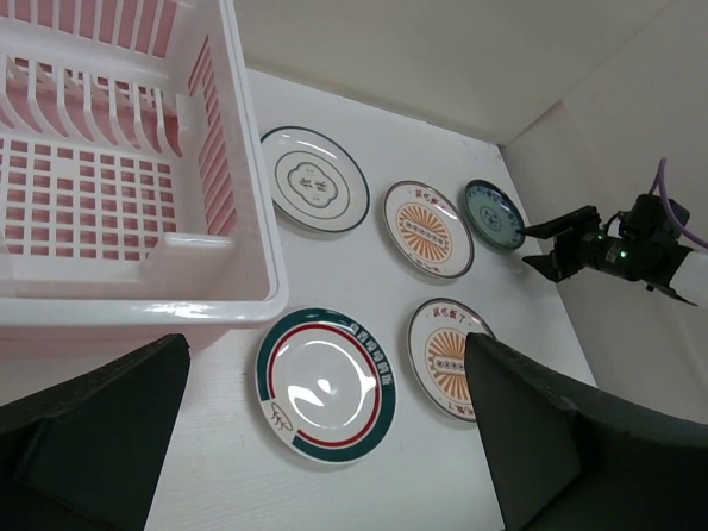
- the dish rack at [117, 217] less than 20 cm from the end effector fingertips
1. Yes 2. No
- 2. No
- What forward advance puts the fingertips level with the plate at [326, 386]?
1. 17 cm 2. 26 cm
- 1. 17 cm
